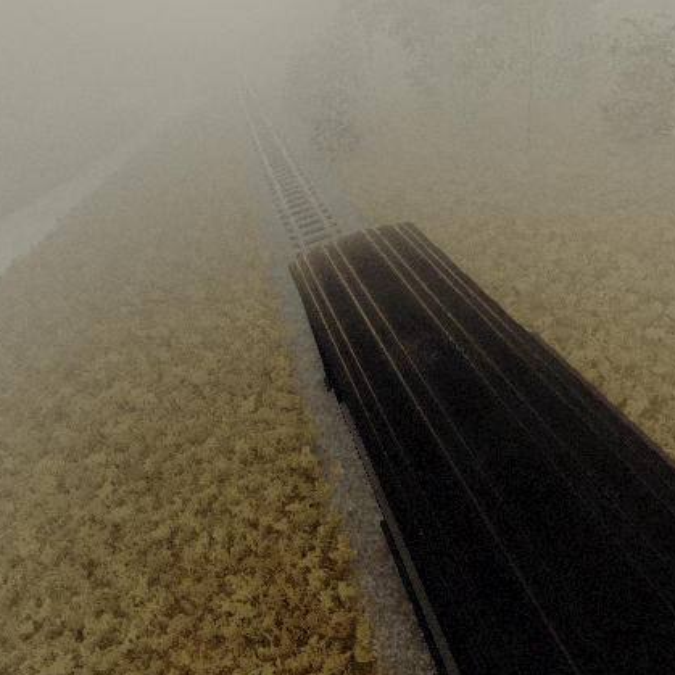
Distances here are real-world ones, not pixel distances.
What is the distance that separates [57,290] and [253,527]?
2066 centimetres

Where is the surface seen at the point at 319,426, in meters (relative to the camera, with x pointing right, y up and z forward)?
(-0.55, -2.58, 15.65)

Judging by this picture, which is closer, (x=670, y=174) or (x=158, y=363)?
(x=158, y=363)

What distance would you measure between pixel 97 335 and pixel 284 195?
13423mm

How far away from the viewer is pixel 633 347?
15.8m

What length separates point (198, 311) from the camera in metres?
23.0

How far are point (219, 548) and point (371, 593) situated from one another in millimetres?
3956

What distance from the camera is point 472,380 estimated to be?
8381 millimetres

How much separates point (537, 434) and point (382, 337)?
11.1 ft

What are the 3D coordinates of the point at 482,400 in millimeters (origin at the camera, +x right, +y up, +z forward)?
(2196, -925, 8025)

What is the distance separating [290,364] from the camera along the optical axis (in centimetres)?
1844

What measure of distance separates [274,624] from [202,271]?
17861 mm

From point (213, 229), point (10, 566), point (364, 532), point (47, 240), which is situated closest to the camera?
point (364, 532)

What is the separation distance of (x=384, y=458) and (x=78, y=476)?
13080 millimetres

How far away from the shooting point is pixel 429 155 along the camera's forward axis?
3124cm

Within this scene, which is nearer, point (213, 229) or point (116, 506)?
point (116, 506)

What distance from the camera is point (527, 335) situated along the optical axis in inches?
362

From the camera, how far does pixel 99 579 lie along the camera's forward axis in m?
13.8

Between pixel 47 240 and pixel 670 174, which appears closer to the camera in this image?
pixel 670 174

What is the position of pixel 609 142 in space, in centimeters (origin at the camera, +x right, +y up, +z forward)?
(1426, 1029, 2664)

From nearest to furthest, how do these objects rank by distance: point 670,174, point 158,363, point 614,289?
1. point 614,289
2. point 158,363
3. point 670,174

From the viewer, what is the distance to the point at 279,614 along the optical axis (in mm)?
12215
